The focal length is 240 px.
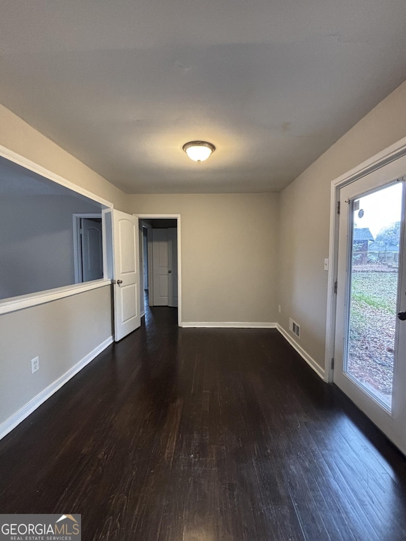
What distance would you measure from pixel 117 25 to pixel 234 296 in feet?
12.4

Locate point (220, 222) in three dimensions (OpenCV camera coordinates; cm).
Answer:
(31, -87, 427)

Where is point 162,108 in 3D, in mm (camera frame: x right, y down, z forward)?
(-303, -1199, 1762)

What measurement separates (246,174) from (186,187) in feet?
3.52

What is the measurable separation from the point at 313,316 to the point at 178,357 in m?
1.76

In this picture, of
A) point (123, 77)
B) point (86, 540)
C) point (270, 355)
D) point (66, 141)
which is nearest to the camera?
point (86, 540)

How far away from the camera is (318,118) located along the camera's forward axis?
189 cm

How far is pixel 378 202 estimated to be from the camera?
1833 millimetres

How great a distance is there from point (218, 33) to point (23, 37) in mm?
977

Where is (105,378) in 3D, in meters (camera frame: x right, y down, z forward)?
(-1.06, 1.17, 2.59)

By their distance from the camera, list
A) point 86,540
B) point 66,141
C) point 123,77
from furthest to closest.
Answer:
point 66,141 > point 123,77 > point 86,540

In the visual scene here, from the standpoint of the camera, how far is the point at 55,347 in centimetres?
237

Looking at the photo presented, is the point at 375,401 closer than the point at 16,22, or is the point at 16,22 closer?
the point at 16,22

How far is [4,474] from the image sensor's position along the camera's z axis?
143 cm

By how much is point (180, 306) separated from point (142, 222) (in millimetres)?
2133

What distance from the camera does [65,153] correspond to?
2.48m

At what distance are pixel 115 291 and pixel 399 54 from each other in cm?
358

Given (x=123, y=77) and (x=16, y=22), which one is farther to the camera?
(x=123, y=77)

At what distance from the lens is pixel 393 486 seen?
135 cm

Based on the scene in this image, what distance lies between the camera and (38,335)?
7.01ft

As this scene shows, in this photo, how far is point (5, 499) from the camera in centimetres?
128

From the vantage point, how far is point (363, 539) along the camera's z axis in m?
1.11

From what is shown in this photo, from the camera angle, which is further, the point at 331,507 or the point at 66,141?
the point at 66,141
